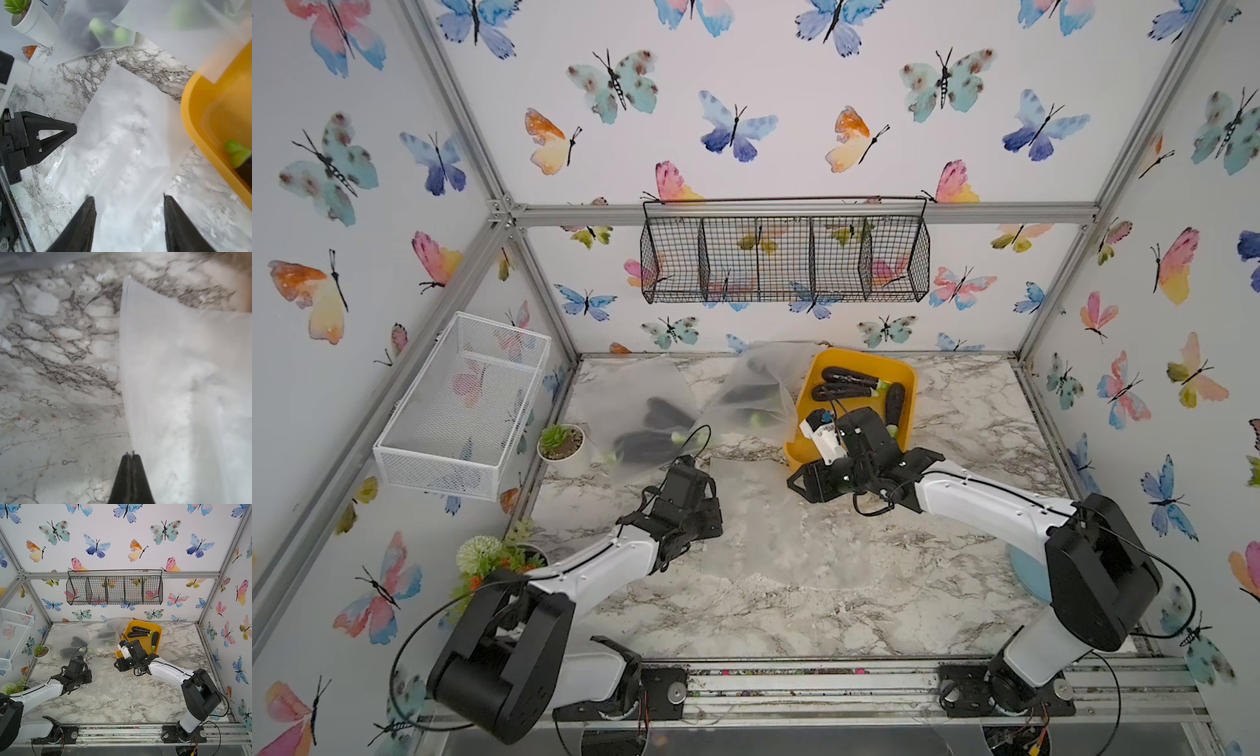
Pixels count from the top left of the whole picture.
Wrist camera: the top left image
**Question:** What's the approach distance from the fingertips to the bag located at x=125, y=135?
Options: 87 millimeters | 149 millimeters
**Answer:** 149 millimeters

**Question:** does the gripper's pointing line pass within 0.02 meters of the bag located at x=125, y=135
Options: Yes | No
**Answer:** No

